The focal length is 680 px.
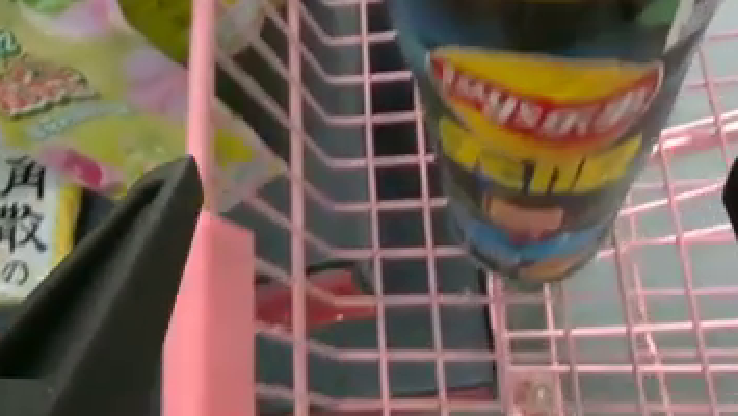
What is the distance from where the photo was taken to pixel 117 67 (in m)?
0.32

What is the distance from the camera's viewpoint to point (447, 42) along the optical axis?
10.9cm

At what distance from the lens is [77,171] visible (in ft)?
1.34

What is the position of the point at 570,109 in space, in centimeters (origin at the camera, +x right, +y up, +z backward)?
(3.5, 1.7, -11.7)

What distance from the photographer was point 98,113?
35.5cm

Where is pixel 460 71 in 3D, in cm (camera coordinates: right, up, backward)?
(1.6, 2.3, -11.7)

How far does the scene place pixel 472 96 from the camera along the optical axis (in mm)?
124

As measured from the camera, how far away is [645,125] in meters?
0.14

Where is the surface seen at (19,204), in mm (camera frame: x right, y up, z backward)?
(-236, 2, -474)

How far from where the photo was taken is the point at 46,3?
11.70 inches

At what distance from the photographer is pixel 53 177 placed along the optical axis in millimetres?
472

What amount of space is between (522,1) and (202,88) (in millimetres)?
135

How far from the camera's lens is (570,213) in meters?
0.18
